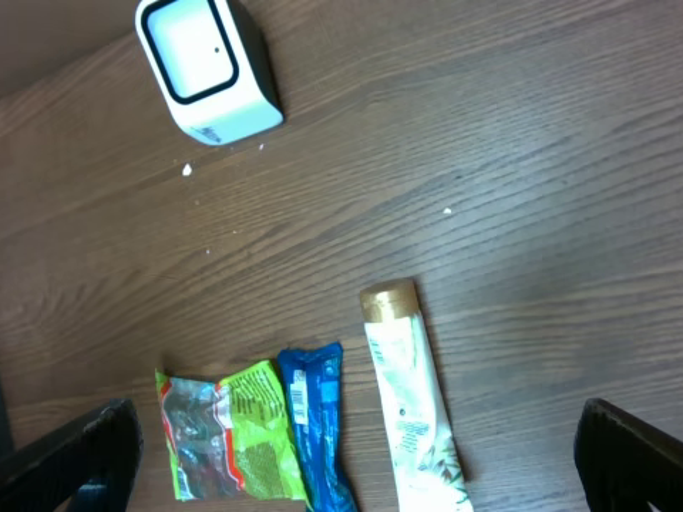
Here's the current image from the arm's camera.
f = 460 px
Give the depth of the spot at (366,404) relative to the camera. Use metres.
0.431
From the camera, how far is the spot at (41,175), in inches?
22.1
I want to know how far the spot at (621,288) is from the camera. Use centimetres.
35.7
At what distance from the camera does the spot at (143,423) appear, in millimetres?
519
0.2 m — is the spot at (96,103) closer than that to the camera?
nope
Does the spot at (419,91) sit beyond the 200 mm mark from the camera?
yep
